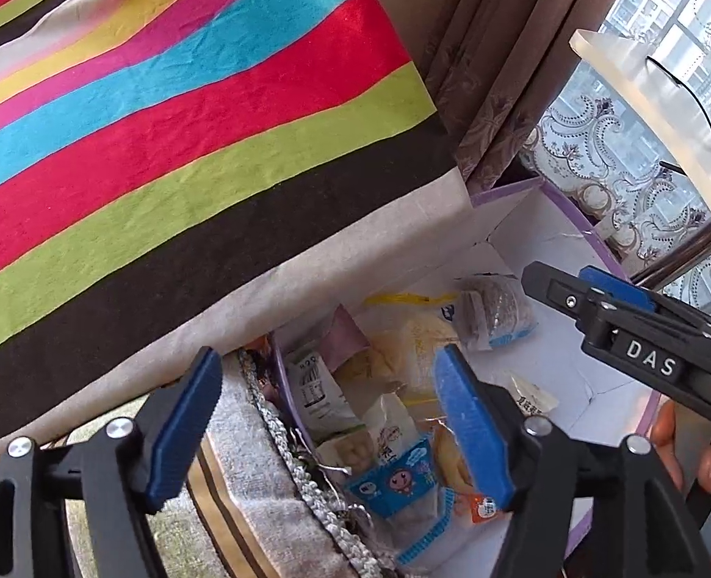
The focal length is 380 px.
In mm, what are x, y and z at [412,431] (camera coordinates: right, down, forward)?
(47, 116, 289)

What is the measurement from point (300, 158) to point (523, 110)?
65.6 centimetres

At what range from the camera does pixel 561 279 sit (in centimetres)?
16.8

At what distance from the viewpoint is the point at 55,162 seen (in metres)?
0.177

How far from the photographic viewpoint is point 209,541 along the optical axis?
0.339 feet

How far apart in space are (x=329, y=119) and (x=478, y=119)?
1.933 feet

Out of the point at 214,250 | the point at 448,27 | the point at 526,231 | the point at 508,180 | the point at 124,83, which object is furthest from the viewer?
the point at 508,180

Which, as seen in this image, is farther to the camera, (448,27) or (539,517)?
(448,27)

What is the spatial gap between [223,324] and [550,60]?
73.8cm

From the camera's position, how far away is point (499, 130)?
740 mm

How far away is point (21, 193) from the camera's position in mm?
162

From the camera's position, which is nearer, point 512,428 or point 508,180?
point 512,428

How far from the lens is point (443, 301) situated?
349 millimetres

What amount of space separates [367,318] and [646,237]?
1008 millimetres

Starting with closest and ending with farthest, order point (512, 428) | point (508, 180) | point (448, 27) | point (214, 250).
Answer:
1. point (512, 428)
2. point (214, 250)
3. point (448, 27)
4. point (508, 180)

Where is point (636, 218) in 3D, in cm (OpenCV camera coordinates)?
(81.7, -18.2, 85.3)

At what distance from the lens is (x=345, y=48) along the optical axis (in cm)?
24.1

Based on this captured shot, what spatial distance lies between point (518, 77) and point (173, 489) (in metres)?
0.784

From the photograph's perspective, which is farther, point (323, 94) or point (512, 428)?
point (323, 94)

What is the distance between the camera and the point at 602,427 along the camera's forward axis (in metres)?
0.312

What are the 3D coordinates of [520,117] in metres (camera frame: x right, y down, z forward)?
(0.357, -0.353, 0.683)

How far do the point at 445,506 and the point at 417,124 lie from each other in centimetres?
29.5

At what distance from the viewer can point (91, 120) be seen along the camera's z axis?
0.196 m
